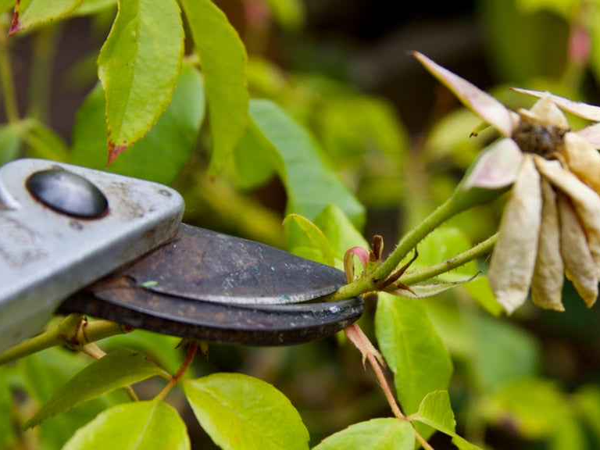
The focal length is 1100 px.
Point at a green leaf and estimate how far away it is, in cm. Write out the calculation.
Location: (98, 382)
Edges: (24, 425), (151, 361)
Span in the image = sqrt((151 - 24)^2 + (425 - 361)^2) = 142 px
Actual span: about 2.7 cm
Depth = focal length * actual span / span in the image = 1100 * 2.7 / 142 = 20.9 cm
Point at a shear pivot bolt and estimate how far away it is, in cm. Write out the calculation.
Location: (67, 193)
Edges: (27, 179), (106, 207)
Span in the image = sqrt((106 - 27)^2 + (207 - 179)^2) = 84 px
Actual span: about 1.5 cm
Depth = focal length * actual span / span in the image = 1100 * 1.5 / 84 = 19.6 cm
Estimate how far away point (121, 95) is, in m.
0.224
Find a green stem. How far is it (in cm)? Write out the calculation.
Location: (419, 235)
Edges: (324, 299), (505, 191)
Span in the image = sqrt((505 - 324)^2 + (299 - 191)^2) = 211 px
Actual span: about 3.8 cm
Depth = focal length * actual span / span in the image = 1100 * 3.8 / 211 = 19.8 cm
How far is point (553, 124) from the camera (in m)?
0.189
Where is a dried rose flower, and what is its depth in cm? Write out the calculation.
Location: (550, 195)
Edges: (418, 54), (591, 303)
Span in the image = sqrt((591 - 418)^2 + (303 - 54)^2) = 303 px
Actual span: about 5.1 cm
Depth = focal length * actual span / span in the image = 1100 * 5.1 / 303 = 18.5 cm
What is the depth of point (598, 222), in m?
0.180
